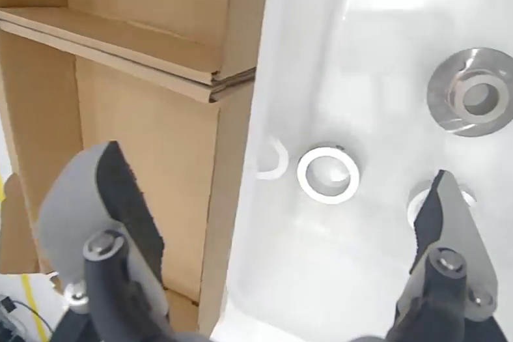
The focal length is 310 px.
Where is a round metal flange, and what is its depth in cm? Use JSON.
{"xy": [478, 89], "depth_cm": 18.1}
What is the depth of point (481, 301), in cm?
7.6
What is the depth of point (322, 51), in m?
0.23
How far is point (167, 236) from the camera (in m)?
0.36
